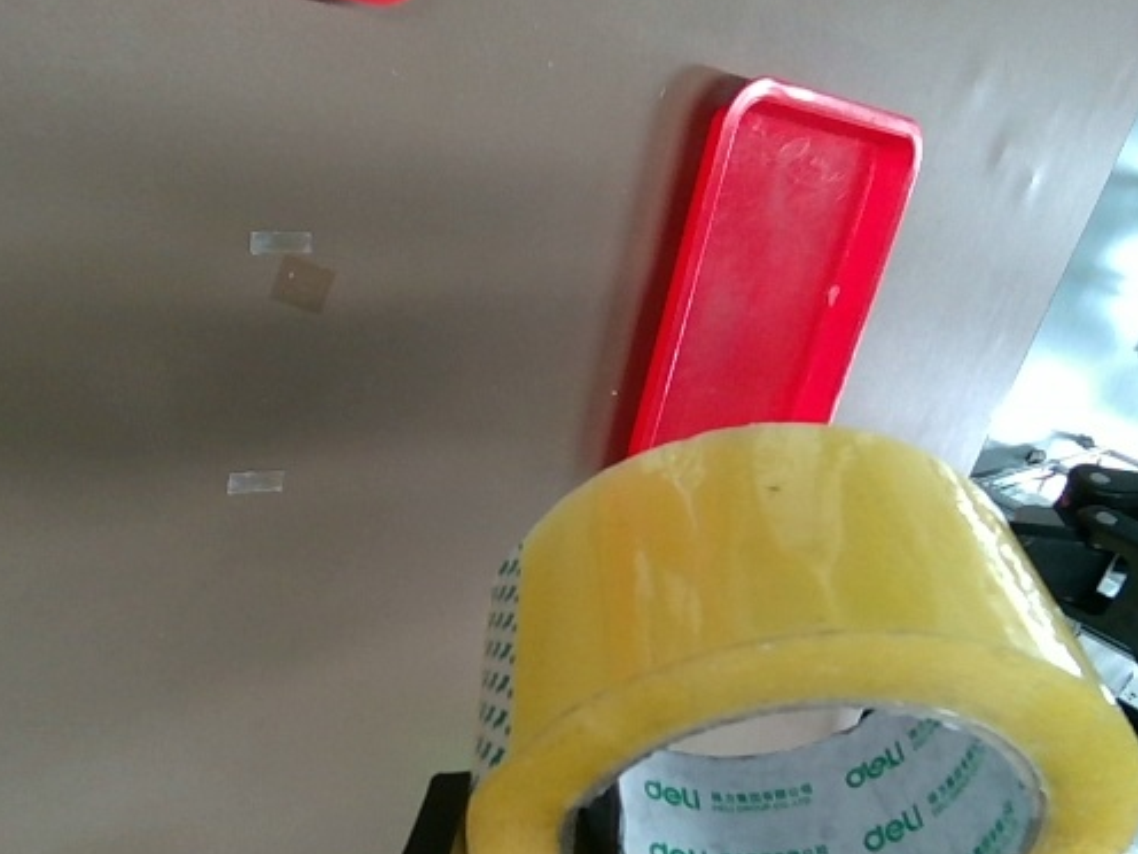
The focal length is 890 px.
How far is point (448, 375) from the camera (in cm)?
55.6
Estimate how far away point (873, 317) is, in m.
0.90
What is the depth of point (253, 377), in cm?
46.7
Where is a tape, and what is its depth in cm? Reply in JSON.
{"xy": [785, 632], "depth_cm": 11.9}
